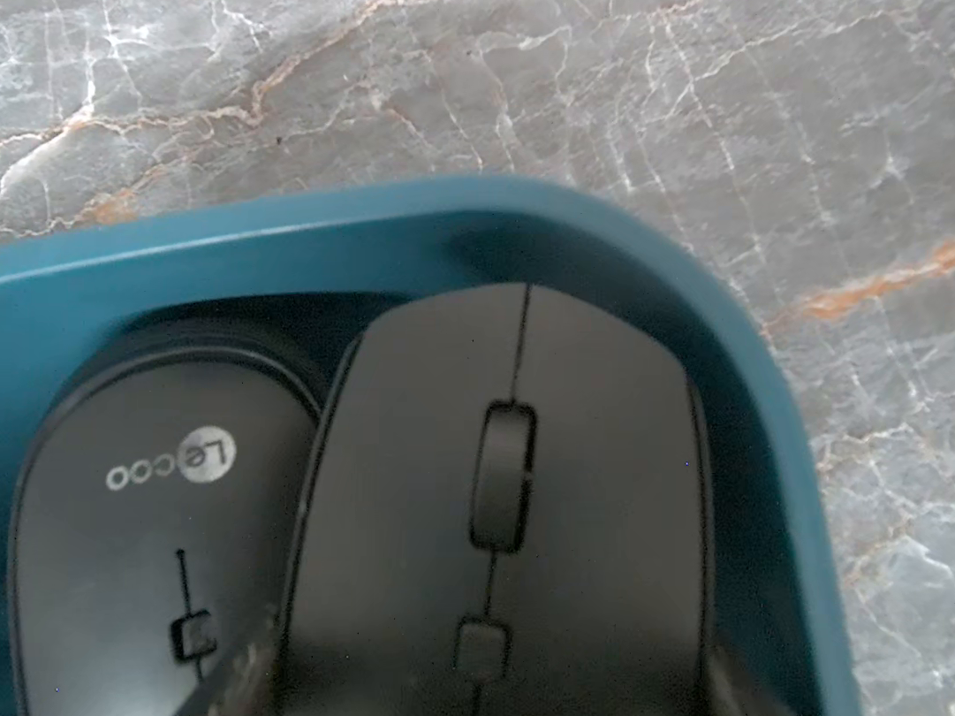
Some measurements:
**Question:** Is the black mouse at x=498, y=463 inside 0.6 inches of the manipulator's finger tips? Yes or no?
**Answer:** no

